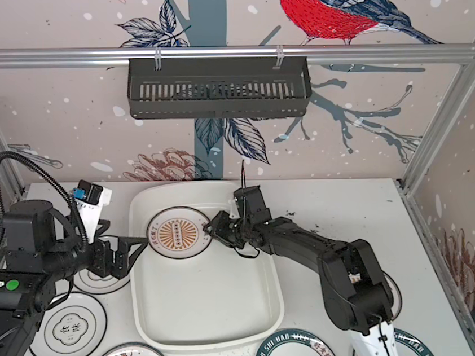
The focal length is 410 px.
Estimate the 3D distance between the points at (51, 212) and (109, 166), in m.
0.682
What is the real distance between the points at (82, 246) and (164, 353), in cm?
39.8
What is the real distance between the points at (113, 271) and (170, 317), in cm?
31.6
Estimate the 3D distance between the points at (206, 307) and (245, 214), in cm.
24.4
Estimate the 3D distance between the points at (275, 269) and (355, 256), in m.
0.263
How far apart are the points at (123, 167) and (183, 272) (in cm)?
39.5
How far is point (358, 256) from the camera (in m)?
0.666
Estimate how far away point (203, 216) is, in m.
1.137
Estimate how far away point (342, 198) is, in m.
1.194
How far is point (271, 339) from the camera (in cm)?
90.6
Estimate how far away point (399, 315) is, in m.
0.940
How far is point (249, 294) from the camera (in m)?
0.981
